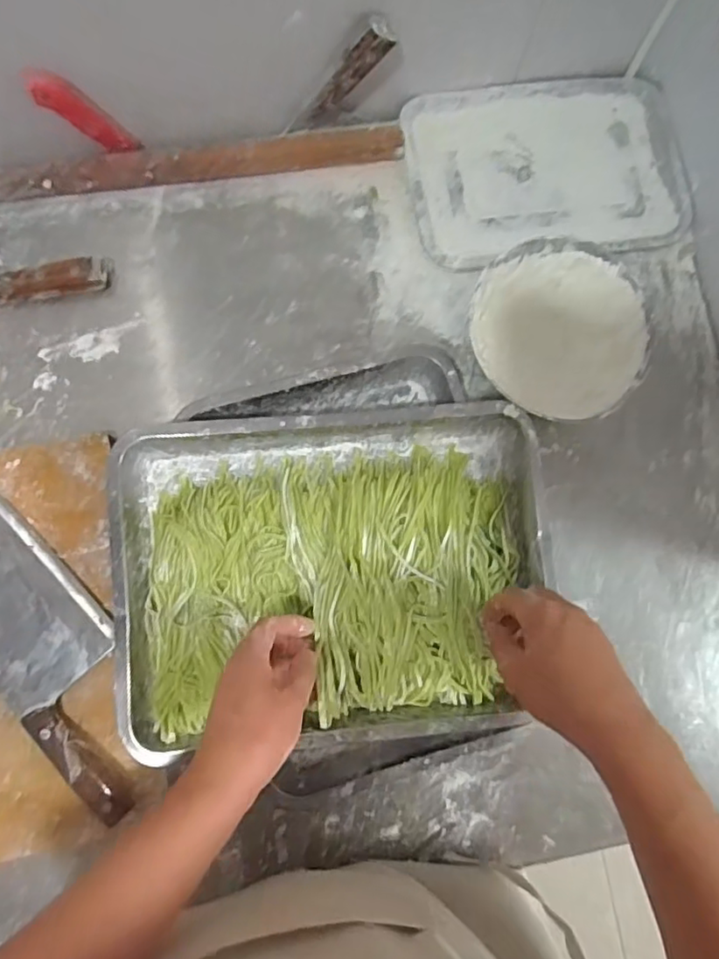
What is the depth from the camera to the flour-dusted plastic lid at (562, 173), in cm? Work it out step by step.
Edges: (408, 188), (680, 154)
Actual size across the line of sight ≈ 31.0 cm
Size in pixels = sqrt((680 - 408)^2 + (188 - 154)^2) = 274 px
Focal length ≈ 600 px
Distance = focal length * actual size / size in pixels = 600 * 31.0 / 274 = 67.9 cm
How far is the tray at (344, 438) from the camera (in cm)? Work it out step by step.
Edges: (111, 578), (547, 578)
Actual size across the line of sight ≈ 39.5 cm
Size in pixels = 547 - 111 = 436 px
Distance = focal length * actual size / size in pixels = 600 * 39.5 / 436 = 54.4 cm
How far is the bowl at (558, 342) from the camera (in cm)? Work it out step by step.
Edges: (469, 331), (649, 332)
Actual size across the line of sight ≈ 18.5 cm
Size in pixels = sqrt((649 - 469)^2 + (332 - 331)^2) = 180 px
Distance = focal length * actual size / size in pixels = 600 * 18.5 / 180 = 61.7 cm
